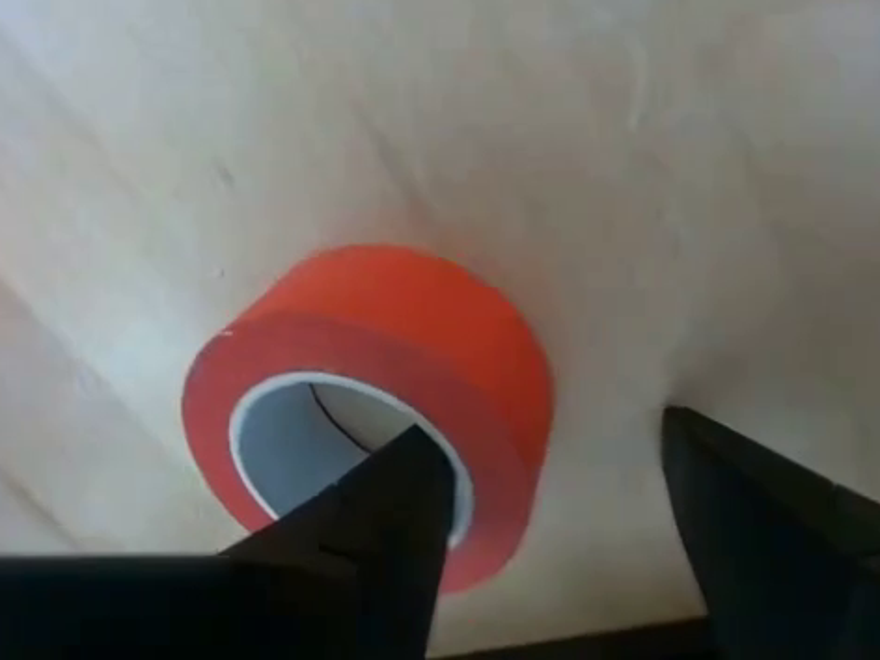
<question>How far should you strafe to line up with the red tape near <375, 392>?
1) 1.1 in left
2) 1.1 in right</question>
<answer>1</answer>
